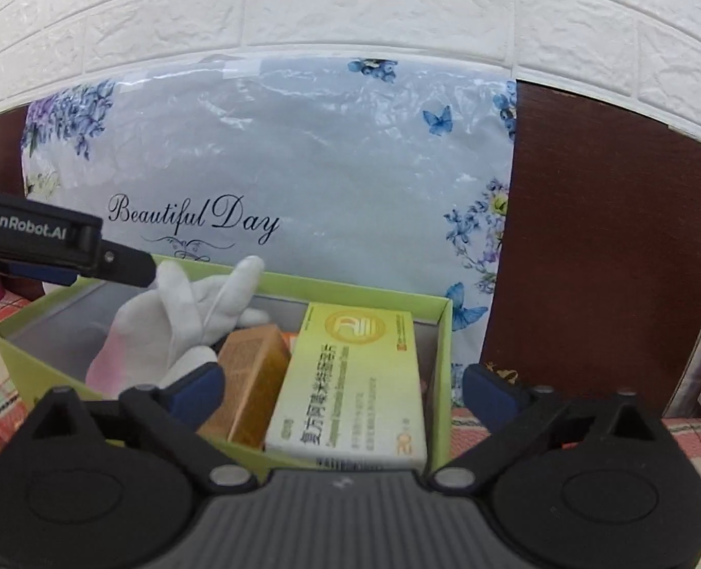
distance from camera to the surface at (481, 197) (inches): 9
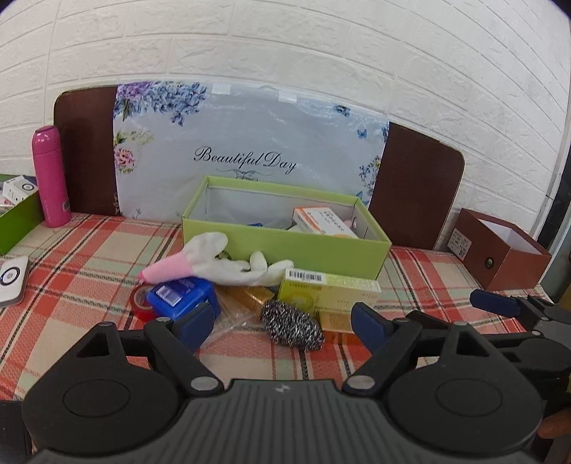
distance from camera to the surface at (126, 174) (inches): 16
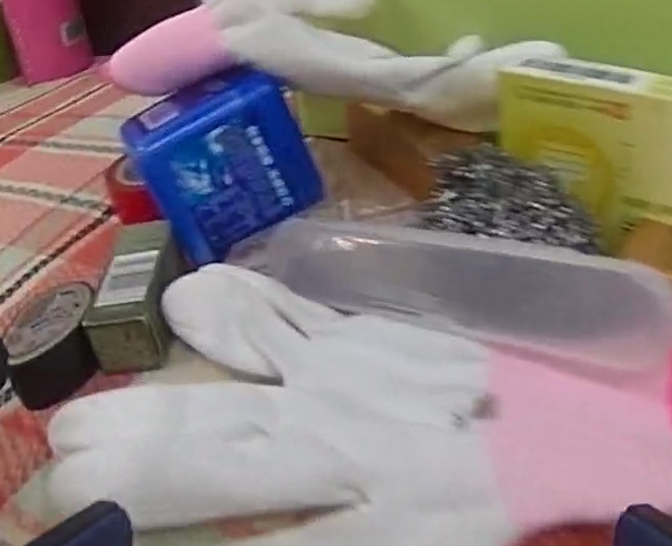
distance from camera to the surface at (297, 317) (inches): 9
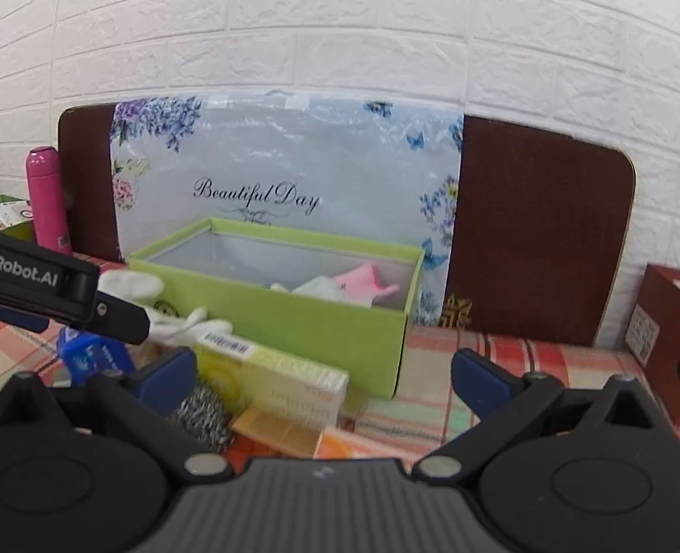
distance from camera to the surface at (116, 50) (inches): 18
